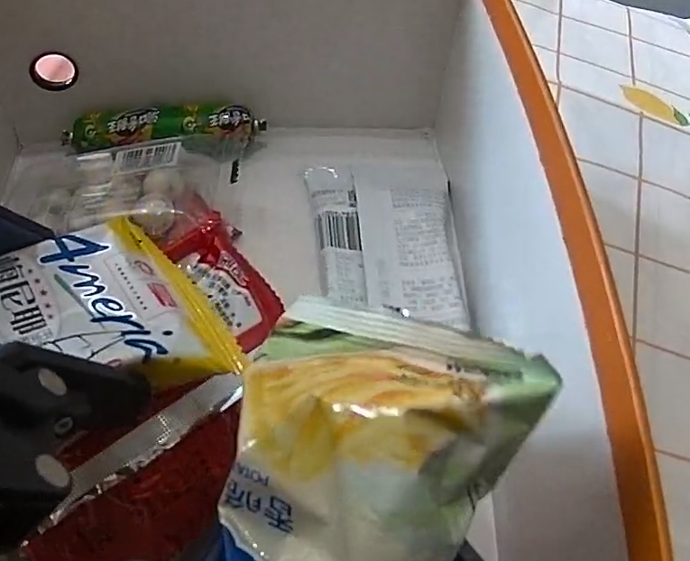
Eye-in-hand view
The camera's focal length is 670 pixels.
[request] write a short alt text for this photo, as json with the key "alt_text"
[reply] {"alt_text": "assorted packaged snacks in a white-walled box, seen from above beside a checked tablecloth"}
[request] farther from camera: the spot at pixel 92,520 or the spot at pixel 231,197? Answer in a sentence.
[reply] From the camera's viewpoint, the farther of the spot at pixel 92,520 and the spot at pixel 231,197 is the spot at pixel 231,197.
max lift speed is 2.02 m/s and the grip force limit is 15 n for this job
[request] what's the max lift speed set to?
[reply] 2.02 m/s
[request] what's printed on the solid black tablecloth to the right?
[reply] the tablecloth isn't black, it's white with a grid of thin brownish lines and a yellow and green print.
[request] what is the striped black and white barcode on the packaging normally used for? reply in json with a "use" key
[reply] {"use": "scanning to identify the product, such as at a checkout"}
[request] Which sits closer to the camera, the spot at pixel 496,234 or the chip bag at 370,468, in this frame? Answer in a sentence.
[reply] Comparing the spot at pixel 496,234 and the chip bag at 370,468, the smaller distance from the camera belongs to the chip bag at 370,468.
